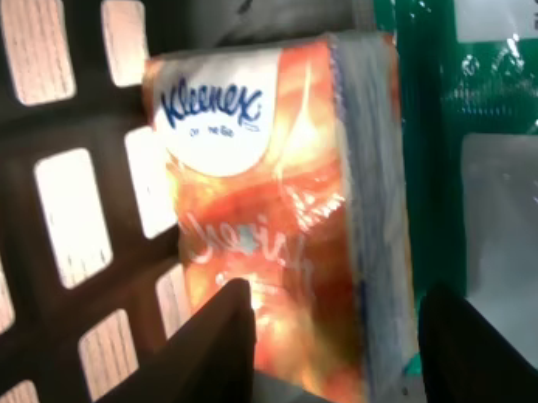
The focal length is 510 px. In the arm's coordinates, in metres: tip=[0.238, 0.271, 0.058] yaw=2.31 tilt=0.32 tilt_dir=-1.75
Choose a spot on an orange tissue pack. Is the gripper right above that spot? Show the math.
Orange tissue pack: at (276, 113)
Spot straight below the gripper: (325, 306)
Gap right in the image ≈ -0.010 m
Gap up in the image ≈ 0.036 m
Image right, in the arm's axes = (cos(yaw), sin(yaw)) = (cos(2.31), sin(2.31)) = (-0.674, 0.739)
Image up, in the arm's axes = (-sin(yaw), cos(yaw)) = (-0.739, -0.674)
Move = gap right × image right + gap up × image up = -0.010 × (-0.674, 0.739) + 0.036 × (-0.739, -0.674) = (-0.020, -0.032) m
New position = tip + move = (0.238, 0.271) + (-0.020, -0.032) = (0.218, 0.239) m
Distance to move = √((-0.020)² + (-0.032)²) = 0.038 m
Lined up (within 0.02 m)? 0.038 ≥ 0.02, so no
